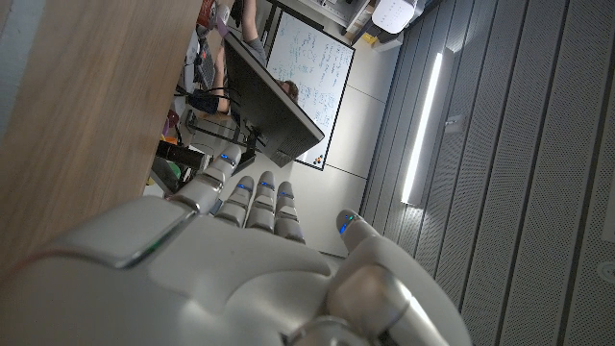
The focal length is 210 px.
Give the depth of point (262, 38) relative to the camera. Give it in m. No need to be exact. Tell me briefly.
About 1.9 m from the camera.
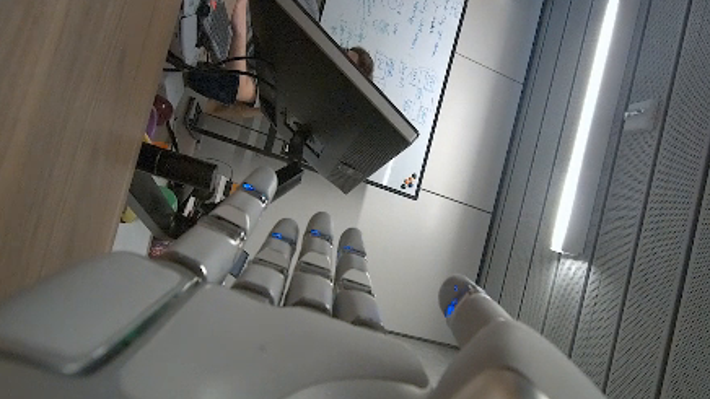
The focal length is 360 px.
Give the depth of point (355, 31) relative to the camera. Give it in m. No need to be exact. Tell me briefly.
About 2.0 m from the camera.
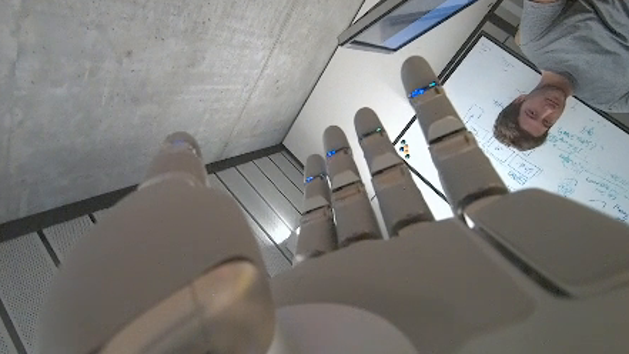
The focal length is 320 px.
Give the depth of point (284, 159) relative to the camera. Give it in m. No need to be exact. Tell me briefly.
About 2.7 m from the camera.
